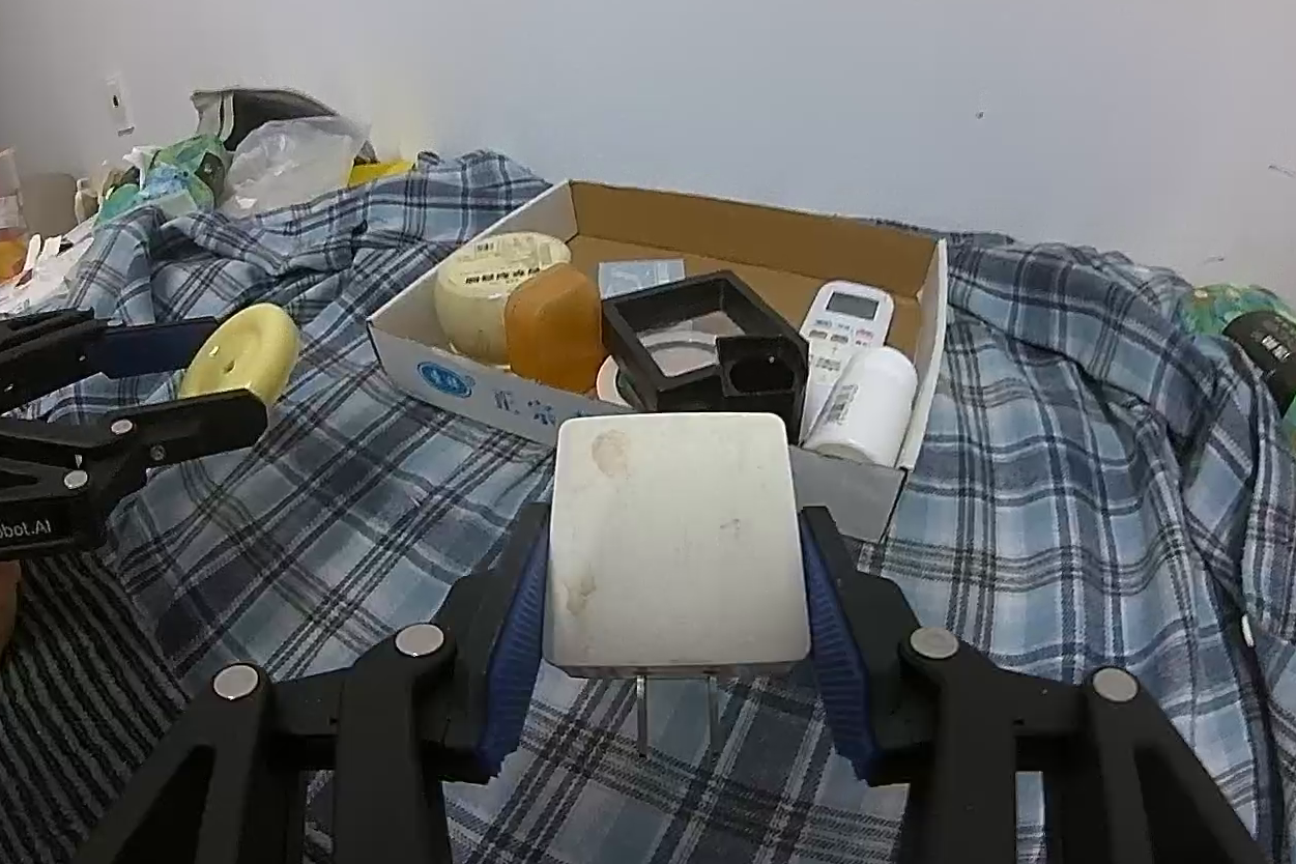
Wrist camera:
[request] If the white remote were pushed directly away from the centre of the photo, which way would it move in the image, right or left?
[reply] Right
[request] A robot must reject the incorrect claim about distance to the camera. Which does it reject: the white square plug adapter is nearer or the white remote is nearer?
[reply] The white remote is nearer
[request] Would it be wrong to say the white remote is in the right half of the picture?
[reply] No
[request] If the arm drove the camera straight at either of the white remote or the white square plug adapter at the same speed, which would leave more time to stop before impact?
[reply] The white remote
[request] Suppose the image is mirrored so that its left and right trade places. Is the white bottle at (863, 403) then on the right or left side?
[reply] Left
